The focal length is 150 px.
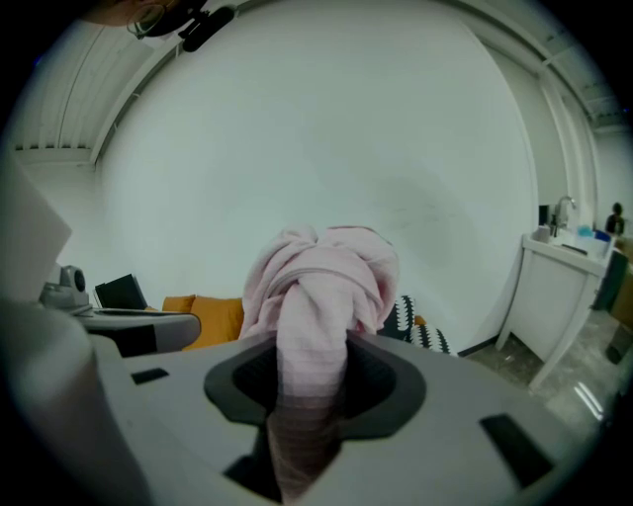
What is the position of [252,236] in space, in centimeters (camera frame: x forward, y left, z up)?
(57.6, 26.2, 7.2)

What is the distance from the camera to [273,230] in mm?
561

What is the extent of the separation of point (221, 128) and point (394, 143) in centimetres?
71.8

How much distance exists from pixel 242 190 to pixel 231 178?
77 millimetres

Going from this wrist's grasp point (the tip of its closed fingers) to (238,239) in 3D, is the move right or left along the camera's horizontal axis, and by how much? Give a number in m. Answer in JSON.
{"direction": "left", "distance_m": 0.324}

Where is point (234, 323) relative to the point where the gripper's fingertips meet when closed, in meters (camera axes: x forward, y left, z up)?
(0.442, 0.339, -0.239)

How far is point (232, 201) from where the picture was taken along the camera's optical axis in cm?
54.9

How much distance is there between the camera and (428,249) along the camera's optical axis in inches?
19.79

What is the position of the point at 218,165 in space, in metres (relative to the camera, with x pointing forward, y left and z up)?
(0.518, 0.427, 0.383)

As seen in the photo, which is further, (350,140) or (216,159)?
(216,159)

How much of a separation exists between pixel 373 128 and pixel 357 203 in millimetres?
285

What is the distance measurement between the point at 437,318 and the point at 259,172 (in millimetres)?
1003

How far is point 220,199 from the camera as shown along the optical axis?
1.817 feet

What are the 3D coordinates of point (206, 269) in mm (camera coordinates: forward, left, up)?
(646, 556, -75)

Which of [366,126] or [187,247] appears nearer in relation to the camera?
[366,126]

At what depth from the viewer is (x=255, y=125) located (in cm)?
46.1

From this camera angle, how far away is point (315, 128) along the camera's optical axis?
44.7cm

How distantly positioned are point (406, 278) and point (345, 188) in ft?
1.365

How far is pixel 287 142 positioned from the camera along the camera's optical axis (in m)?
0.471

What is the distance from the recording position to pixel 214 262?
0.629 metres

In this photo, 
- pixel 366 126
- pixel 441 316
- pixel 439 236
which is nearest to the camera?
pixel 366 126

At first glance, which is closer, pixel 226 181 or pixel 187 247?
pixel 226 181

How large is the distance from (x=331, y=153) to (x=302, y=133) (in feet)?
0.448

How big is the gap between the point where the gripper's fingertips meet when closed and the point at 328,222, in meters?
0.457

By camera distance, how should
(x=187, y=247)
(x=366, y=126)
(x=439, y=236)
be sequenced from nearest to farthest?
(x=366, y=126) → (x=439, y=236) → (x=187, y=247)

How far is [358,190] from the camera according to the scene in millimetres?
487

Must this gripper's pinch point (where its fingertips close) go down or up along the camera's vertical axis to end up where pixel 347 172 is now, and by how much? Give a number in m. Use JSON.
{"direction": "up", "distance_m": 0.339}
